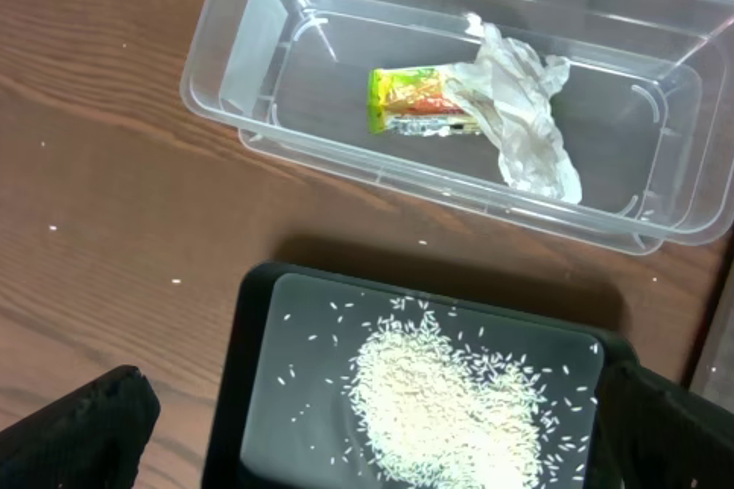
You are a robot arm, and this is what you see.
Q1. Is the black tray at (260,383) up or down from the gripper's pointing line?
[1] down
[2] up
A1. [1] down

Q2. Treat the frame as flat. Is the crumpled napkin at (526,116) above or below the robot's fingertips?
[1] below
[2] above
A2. [2] above

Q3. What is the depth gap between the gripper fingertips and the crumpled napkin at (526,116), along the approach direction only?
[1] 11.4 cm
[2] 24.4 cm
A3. [2] 24.4 cm

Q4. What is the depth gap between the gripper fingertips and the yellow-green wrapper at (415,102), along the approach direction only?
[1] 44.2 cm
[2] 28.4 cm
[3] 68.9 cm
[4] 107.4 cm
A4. [2] 28.4 cm

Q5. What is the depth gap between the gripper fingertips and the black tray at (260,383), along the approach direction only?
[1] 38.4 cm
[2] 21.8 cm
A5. [2] 21.8 cm

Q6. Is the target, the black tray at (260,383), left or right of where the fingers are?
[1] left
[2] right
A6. [1] left

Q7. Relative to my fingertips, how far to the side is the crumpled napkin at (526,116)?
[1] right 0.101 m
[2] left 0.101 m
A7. [1] right 0.101 m

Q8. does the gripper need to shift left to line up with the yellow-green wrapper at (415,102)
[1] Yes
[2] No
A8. [2] No

